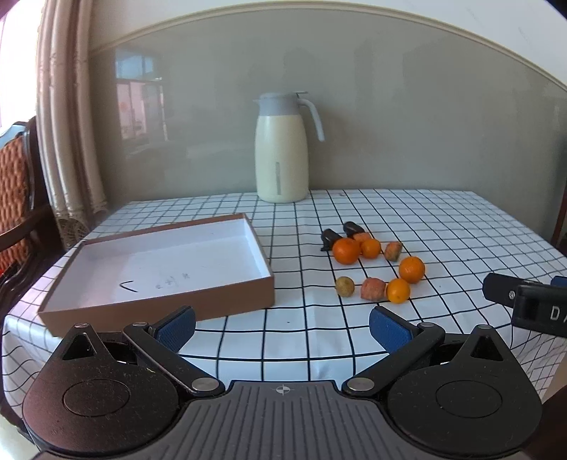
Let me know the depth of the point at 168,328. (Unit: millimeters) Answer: 103 mm
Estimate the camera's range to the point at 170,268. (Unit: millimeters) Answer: 400 mm
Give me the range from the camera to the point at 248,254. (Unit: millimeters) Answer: 433 mm
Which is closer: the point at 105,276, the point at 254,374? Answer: the point at 254,374
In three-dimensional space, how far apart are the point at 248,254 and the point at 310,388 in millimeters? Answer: 378 mm
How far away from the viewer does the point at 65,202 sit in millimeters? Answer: 600 mm
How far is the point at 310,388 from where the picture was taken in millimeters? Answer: 60 mm
